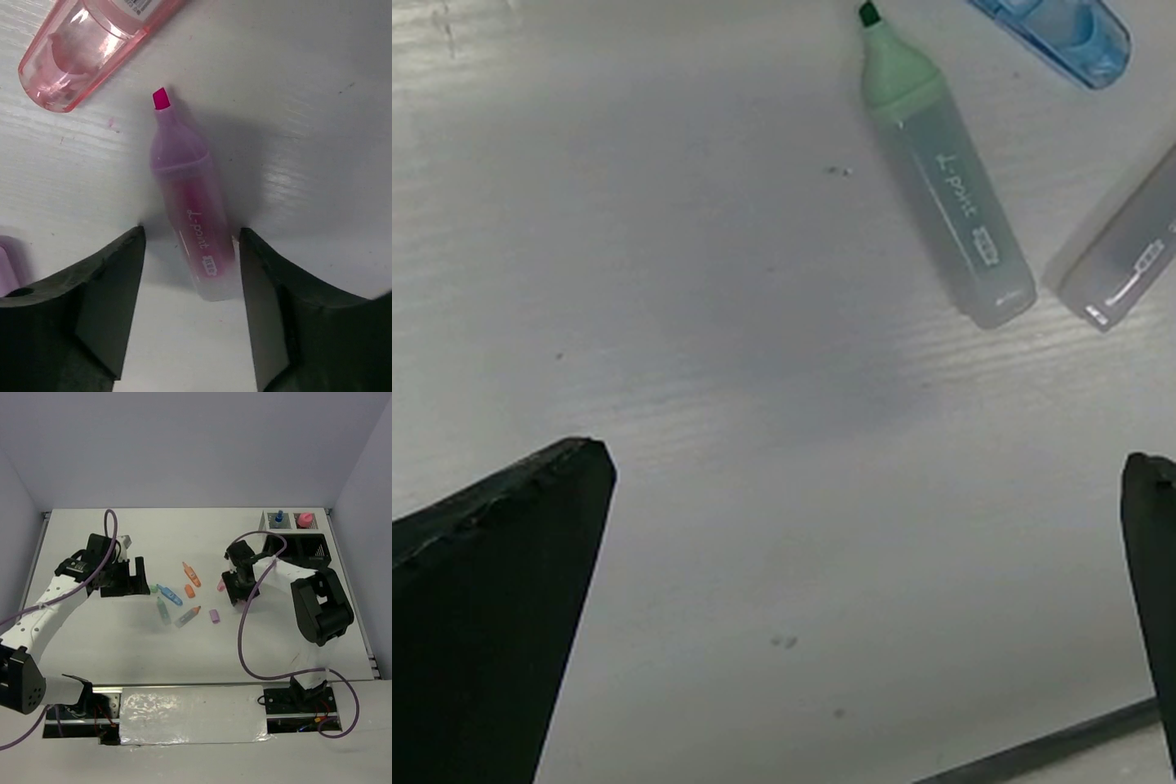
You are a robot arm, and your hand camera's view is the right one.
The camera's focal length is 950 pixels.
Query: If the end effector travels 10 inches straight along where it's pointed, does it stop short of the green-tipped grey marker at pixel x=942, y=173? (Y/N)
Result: N
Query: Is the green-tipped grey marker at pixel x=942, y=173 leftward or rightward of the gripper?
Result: Hmm, right.
